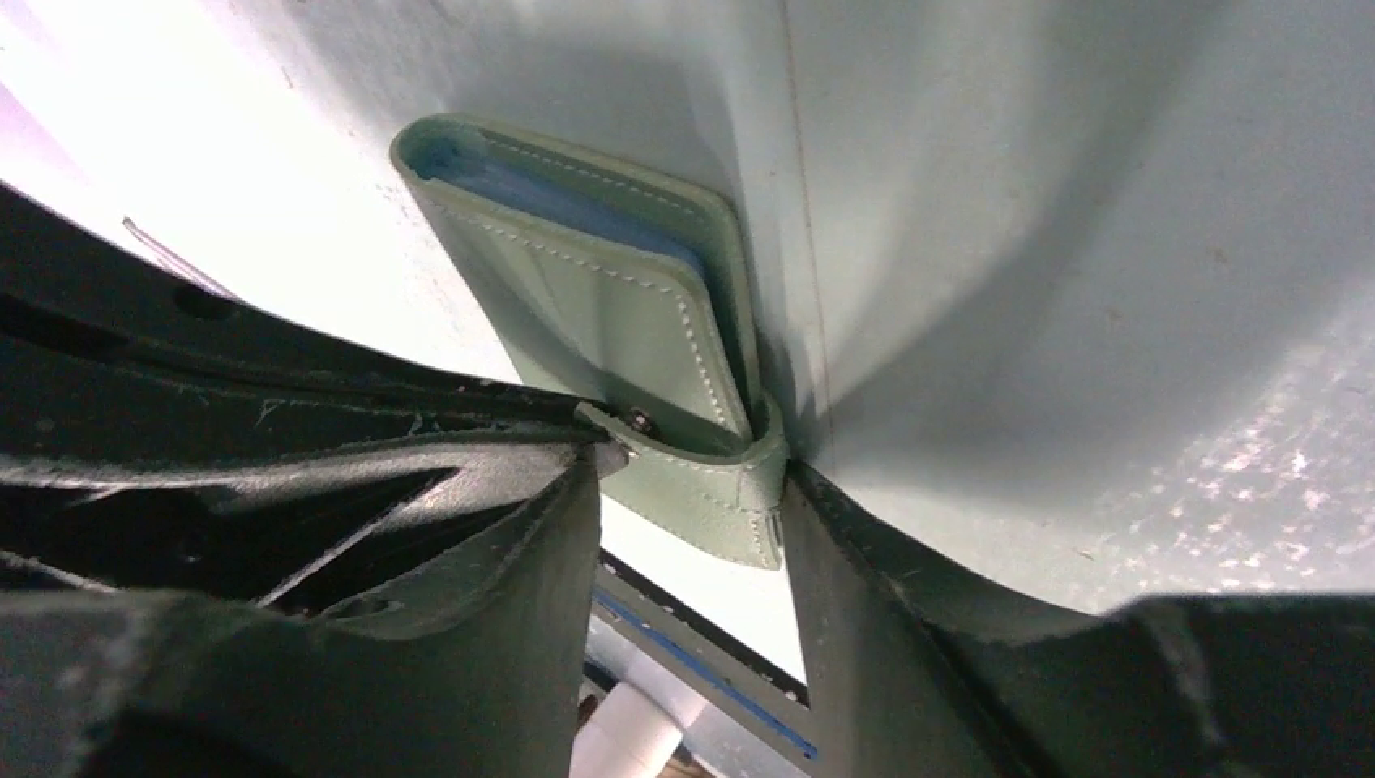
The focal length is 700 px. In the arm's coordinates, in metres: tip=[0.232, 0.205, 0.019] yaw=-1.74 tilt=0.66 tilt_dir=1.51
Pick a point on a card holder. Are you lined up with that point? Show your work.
Card holder: pixel (594, 247)
Going straight down, the gripper lands at: (690, 472)
Gap right in the picture ≈ -0.016 m
Gap up in the picture ≈ 0.058 m
Picture right, in the arm's axes = (cos(yaw), sin(yaw)) = (cos(-1.74), sin(-1.74)) = (-0.168, -0.986)
Picture up, in the arm's axes = (-sin(yaw), cos(yaw)) = (0.986, -0.168)
Move = gap right · picture right + gap up · picture up = -0.016 · (-0.168, -0.986) + 0.058 · (0.986, -0.168) = (0.060, 0.006) m
New position = tip + move = (0.232, 0.205) + (0.060, 0.006) = (0.292, 0.211) m
Length of the move = √(0.060² + 0.006²) = 0.060 m
Lined up (within 0.02 m)? 0.060 ≥ 0.02, so no
